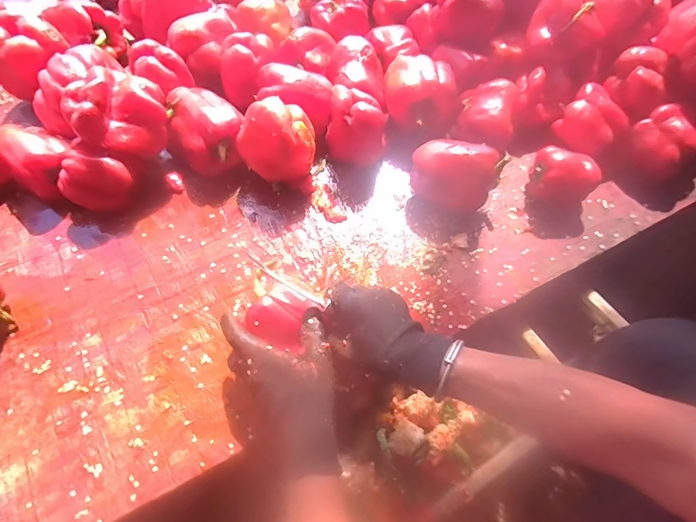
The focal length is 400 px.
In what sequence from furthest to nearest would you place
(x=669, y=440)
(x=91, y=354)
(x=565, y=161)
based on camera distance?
(x=565, y=161)
(x=91, y=354)
(x=669, y=440)

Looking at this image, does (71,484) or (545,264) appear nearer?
(71,484)

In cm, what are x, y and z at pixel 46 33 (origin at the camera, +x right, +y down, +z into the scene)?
(-42.6, -32.1, 56.4)

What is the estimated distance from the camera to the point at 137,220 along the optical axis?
1.744 feet

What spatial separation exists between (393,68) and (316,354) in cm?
41.7

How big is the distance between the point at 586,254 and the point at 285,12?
1.836 feet

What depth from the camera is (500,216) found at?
53.8 cm

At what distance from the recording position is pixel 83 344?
0.453 meters

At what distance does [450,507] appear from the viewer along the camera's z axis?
0.423 metres

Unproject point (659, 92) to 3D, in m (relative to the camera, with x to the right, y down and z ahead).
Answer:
(0.409, -0.222, 0.525)

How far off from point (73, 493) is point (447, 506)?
14.74 inches

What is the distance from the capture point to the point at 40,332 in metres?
0.458

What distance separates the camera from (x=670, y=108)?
1.731ft

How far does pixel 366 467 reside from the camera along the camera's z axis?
418 millimetres

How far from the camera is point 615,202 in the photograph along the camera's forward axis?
55.3 centimetres

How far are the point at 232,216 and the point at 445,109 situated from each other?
1.074 ft

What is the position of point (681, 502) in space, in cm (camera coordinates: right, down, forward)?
(22.1, 16.0, 26.5)

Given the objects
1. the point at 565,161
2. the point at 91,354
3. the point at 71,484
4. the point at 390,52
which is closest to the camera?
the point at 71,484

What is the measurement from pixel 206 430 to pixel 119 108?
0.389 metres

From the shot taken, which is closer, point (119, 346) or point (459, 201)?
point (119, 346)

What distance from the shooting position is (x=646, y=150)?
0.526 metres

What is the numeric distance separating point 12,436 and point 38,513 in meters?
0.081

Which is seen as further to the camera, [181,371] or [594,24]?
[594,24]
